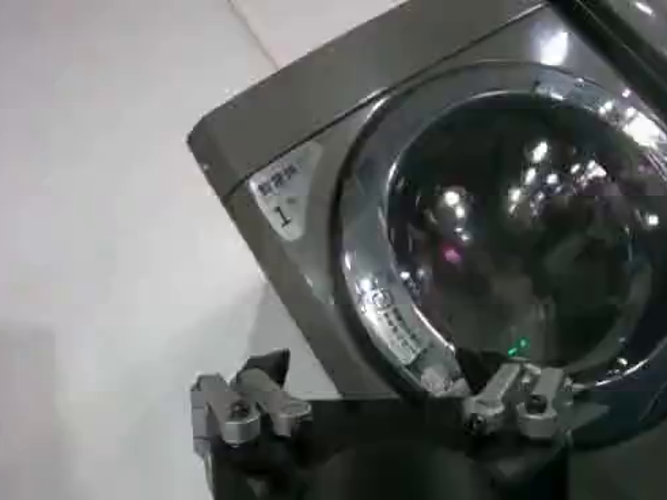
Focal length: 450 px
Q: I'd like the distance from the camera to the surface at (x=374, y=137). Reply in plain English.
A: Close to 0.672 metres.
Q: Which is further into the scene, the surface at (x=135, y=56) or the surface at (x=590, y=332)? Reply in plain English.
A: Looks like the surface at (x=135, y=56).
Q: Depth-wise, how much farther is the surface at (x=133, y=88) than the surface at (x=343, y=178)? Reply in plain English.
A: My estimate is 0.974 metres.
